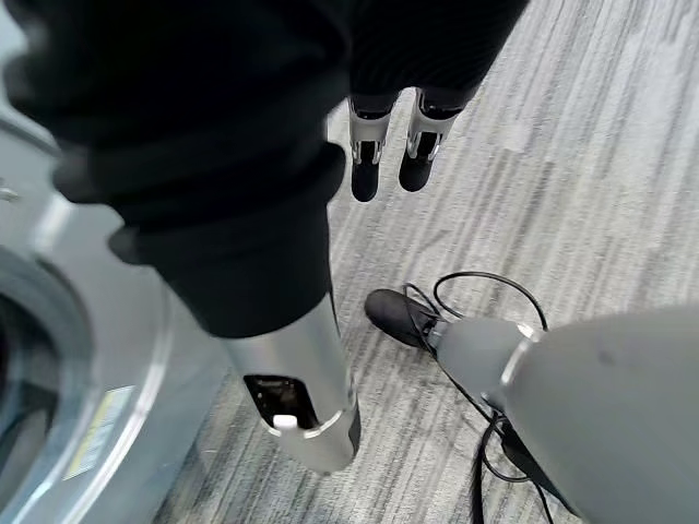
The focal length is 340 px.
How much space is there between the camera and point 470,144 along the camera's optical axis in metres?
0.581

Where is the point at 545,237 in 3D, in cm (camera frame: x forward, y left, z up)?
(55.1, -33.8, 6.5)

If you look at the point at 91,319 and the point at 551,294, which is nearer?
the point at 91,319

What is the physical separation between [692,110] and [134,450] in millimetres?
936

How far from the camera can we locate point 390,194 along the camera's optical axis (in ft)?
1.924

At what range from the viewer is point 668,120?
0.551 metres

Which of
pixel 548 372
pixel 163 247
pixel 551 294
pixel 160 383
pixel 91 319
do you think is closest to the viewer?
pixel 163 247

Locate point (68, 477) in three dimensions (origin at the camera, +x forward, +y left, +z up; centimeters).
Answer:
(32.4, 24.8, -18.7)

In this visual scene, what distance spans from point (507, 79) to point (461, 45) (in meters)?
0.637

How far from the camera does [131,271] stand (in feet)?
0.966

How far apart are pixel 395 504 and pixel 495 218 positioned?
47.6 centimetres

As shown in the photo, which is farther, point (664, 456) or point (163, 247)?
point (664, 456)

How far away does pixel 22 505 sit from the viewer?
29.6 cm

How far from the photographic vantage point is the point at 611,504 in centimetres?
10.9

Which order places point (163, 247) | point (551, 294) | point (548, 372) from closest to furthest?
point (163, 247)
point (548, 372)
point (551, 294)

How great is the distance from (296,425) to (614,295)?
24.30 inches

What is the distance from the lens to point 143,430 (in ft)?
1.240

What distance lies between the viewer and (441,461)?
1.746 ft

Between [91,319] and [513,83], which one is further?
[513,83]

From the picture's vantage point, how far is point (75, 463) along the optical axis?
326 millimetres

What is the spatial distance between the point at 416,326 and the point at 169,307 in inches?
13.22

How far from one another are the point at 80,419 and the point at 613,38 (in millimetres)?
920

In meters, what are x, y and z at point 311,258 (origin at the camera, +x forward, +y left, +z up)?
(0.076, 0.005, 0.004)
